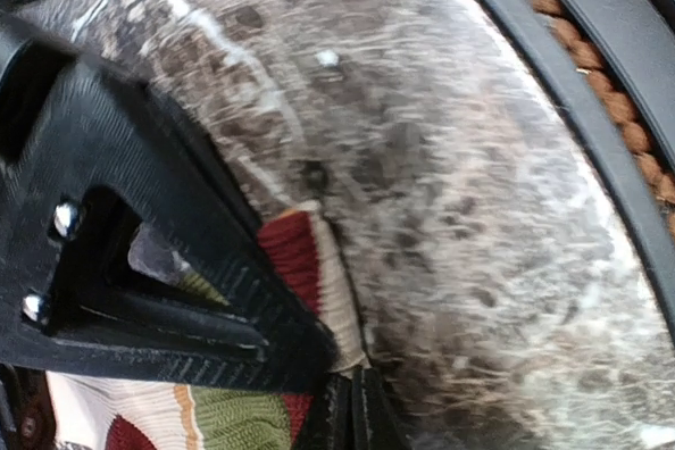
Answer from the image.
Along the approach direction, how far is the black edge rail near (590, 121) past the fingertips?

The black edge rail near (590, 121): 16 mm.

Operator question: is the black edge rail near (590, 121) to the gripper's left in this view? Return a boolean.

False

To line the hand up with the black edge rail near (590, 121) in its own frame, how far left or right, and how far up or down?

It's 56 mm to the right and 67 mm up.

